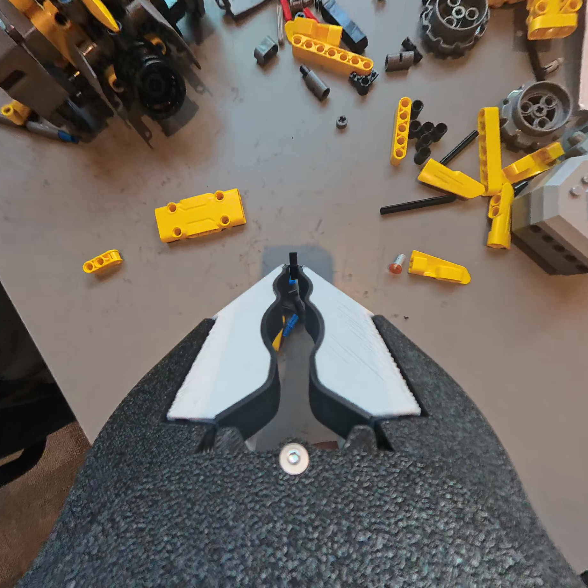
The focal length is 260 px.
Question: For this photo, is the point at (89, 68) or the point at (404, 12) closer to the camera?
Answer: The point at (89, 68) is closer.

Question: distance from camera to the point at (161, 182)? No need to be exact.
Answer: Maybe 18 cm.

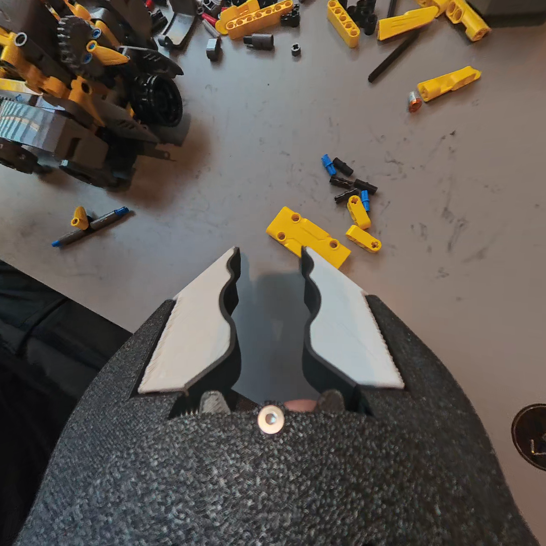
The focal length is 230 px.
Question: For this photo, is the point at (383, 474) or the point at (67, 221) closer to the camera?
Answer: The point at (383, 474) is closer.

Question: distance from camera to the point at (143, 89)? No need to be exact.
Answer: Maybe 15 cm.

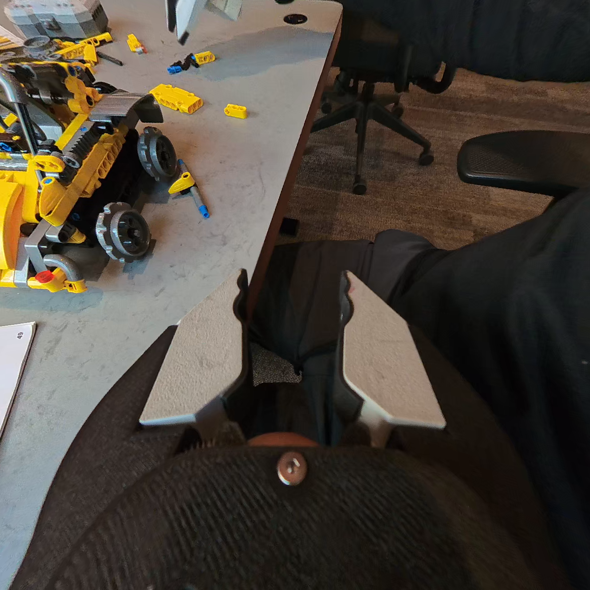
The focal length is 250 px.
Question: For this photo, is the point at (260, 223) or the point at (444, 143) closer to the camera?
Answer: The point at (260, 223) is closer.

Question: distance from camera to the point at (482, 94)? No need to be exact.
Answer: Maybe 147 cm.

